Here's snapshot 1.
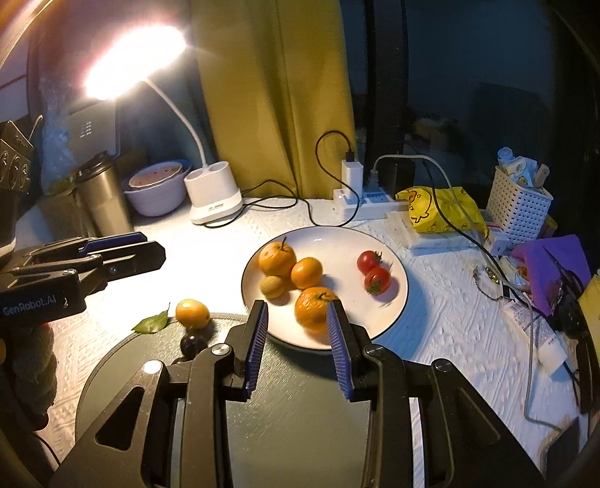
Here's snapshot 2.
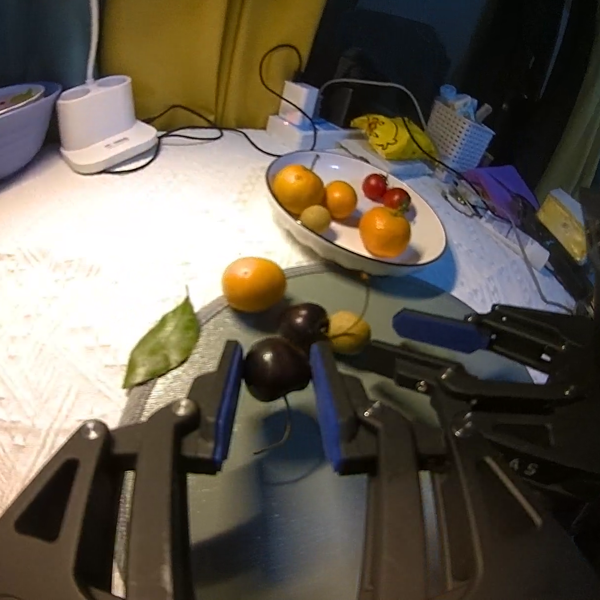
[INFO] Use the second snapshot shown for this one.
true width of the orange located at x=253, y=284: 3.7 centimetres.
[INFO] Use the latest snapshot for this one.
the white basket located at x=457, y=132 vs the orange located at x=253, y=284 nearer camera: The orange.
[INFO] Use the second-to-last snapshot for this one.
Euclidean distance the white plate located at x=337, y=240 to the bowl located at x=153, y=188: 32.2 centimetres.
